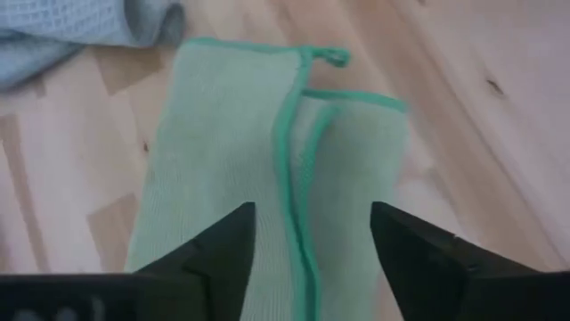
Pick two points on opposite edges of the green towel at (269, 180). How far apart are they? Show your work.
Real size ≈ 15.0 cm
Opposite edges: (149, 159), (378, 200)
Size in pixels = sqrt((378 - 149)^2 + (200 - 159)^2) = 233 px
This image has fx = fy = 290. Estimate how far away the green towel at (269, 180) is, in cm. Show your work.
Distance = focal length * real size / size in pixels = 290 * 15.0 / 233 = 18.7 cm
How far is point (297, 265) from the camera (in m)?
0.17
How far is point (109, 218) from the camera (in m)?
0.20
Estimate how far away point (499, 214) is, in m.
0.17
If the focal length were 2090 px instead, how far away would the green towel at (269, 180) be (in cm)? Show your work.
Distance = focal length * real size / size in pixels = 2090 * 15.0 / 233 = 134.5 cm
